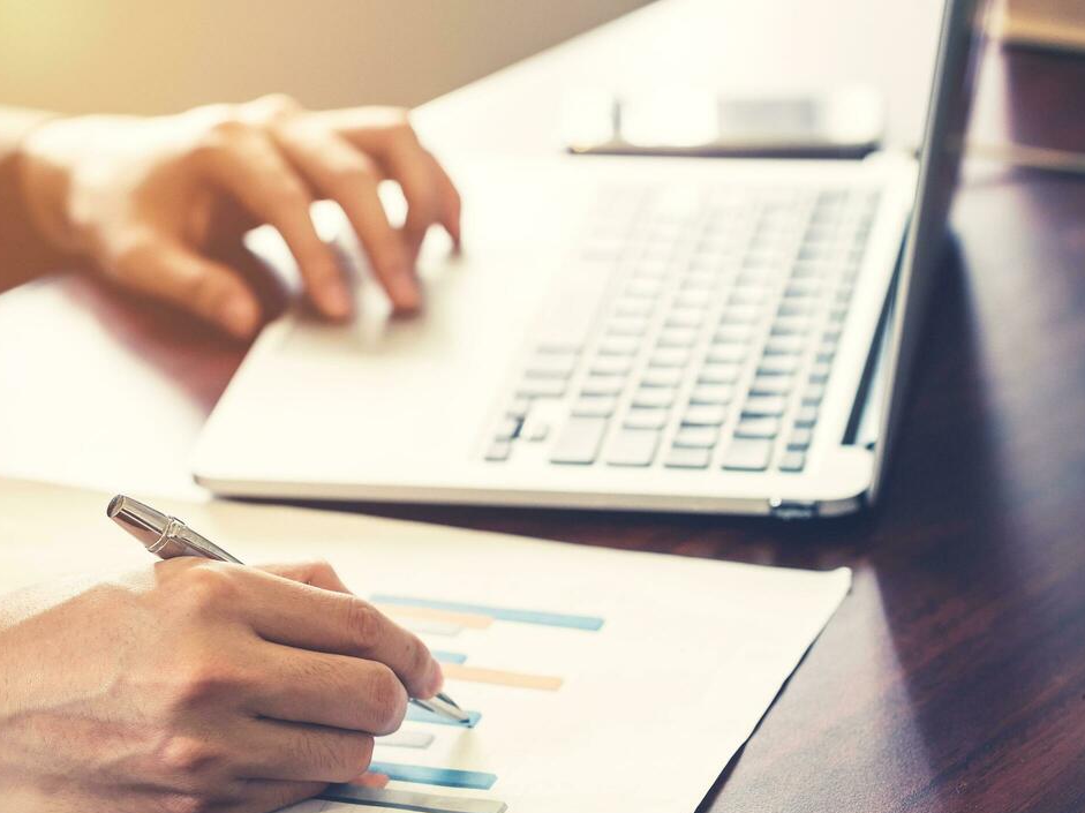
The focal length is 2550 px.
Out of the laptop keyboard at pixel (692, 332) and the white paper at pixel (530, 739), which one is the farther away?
laptop keyboard

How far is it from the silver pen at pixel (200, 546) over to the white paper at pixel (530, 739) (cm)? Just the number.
11.7

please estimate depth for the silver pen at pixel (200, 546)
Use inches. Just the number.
30.5

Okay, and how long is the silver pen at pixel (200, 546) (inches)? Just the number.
5.0

